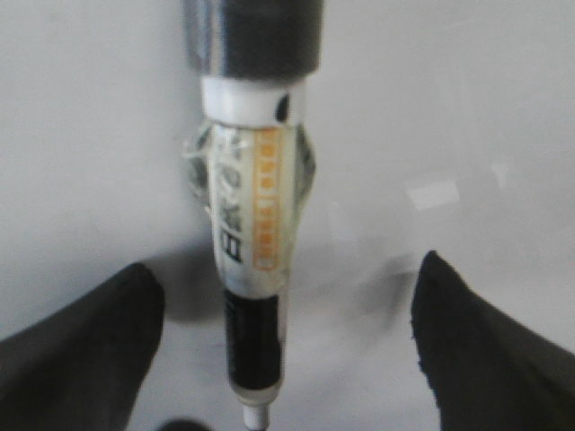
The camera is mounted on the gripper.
(1) Estimate the camera's range to the marker at (286,261).
Options: 21.2 centimeters | 9.8 centimeters | 45.8 centimeters
Solution: 9.8 centimeters
(2) Estimate the camera's range to pixel (50,20).
Options: 8.7 centimeters | 3.8 centimeters | 13.2 centimeters | 5.8 centimeters
Solution: 8.7 centimeters
(3) Estimate the camera's range to pixel (3,136).
Options: 27.0 centimeters | 9.8 centimeters | 16.2 centimeters | 5.9 centimeters
Solution: 9.8 centimeters
(4) Estimate the camera's range to pixel (52,42).
Options: 8.9 centimeters | 4.2 centimeters
Solution: 8.9 centimeters
(5) Estimate the camera's range to pixel (448,379).
Options: 9.6 centimeters | 6.4 centimeters
Solution: 9.6 centimeters
(6) Estimate the camera's range to pixel (467,63).
Options: 10.6 centimeters | 2.3 centimeters | 4.9 centimeters | 1.1 centimeters
Solution: 10.6 centimeters
(7) Camera-to-pixel (435,208) range?
Options: 25.1 centimeters | 49.6 centimeters | 6.4 centimeters | 12.7 centimeters
Solution: 12.7 centimeters
